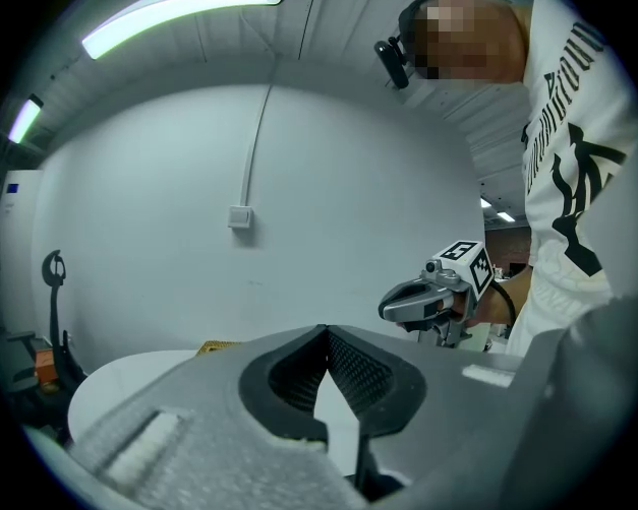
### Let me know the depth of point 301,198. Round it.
Close to 68 centimeters.

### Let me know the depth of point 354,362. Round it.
Close to 7 centimeters.

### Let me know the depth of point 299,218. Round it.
Close to 68 centimeters.

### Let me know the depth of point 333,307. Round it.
Close to 72 centimeters.

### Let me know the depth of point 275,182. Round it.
Close to 66 centimeters.

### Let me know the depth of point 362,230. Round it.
Close to 75 centimeters.

